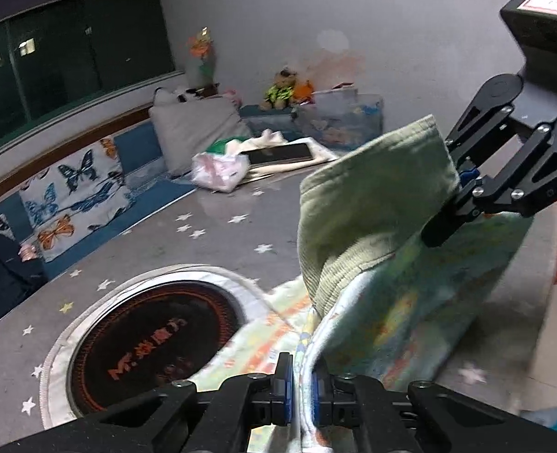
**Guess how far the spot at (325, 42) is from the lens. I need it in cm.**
185.2

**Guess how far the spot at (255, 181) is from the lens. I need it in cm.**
73.2

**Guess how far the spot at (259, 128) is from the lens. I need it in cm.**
223.1

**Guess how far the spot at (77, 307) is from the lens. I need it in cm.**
45.6

